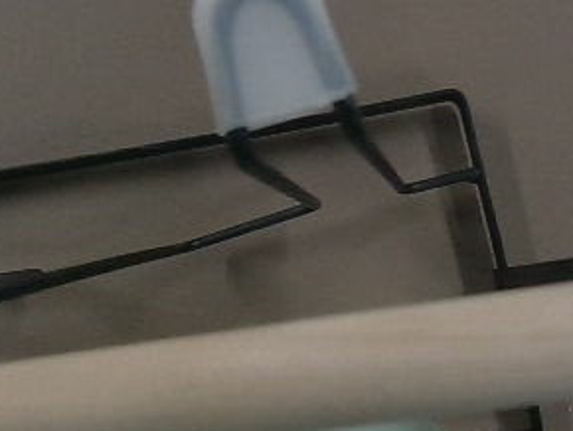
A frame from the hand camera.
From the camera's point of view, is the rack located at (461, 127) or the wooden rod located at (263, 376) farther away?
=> the rack
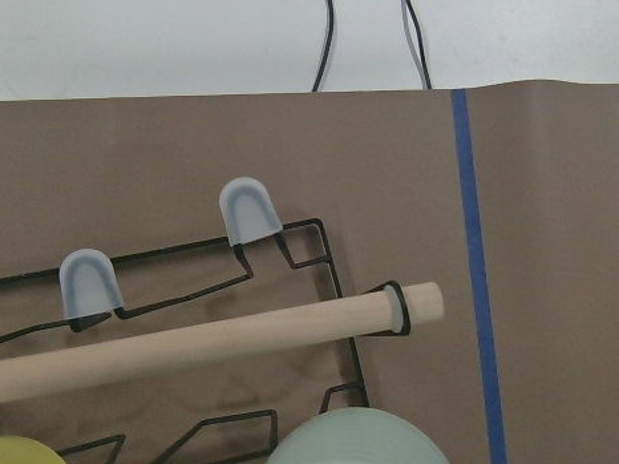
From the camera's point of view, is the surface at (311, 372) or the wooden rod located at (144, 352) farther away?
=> the surface at (311, 372)
